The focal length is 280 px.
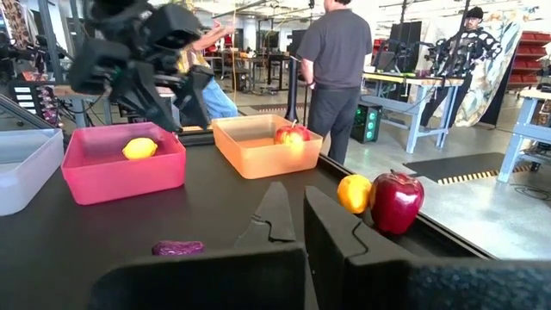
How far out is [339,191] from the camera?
448 millimetres

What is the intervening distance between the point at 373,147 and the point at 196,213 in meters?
3.349

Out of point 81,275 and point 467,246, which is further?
point 467,246

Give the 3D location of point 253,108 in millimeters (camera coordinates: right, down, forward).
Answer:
(-324, -731, 4471)

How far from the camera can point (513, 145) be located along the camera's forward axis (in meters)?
2.611

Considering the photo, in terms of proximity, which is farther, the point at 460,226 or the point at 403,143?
the point at 403,143

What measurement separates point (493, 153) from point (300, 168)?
149.74 inches

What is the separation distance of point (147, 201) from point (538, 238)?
2.414 m

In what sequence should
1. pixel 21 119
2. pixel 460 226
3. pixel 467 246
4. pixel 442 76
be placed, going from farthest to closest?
pixel 442 76 → pixel 460 226 → pixel 21 119 → pixel 467 246

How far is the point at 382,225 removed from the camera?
40.1 cm

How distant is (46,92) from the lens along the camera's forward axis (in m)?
1.960

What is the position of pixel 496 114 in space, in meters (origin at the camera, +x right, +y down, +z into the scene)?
(3.326, -0.583, 4.143)

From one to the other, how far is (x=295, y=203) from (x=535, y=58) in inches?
214.84

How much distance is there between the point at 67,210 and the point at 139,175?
11.2 cm

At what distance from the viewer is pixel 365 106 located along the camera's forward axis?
3552mm

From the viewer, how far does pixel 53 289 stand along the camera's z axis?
28.4 cm

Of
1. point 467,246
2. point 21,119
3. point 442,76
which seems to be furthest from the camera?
point 442,76

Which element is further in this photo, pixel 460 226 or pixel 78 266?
pixel 460 226

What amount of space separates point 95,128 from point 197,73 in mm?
391

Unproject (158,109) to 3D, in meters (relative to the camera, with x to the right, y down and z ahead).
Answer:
(-0.129, -0.050, 0.314)

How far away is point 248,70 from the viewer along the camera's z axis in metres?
5.146

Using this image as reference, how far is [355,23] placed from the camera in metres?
1.634

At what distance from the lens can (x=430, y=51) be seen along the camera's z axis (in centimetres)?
333.7
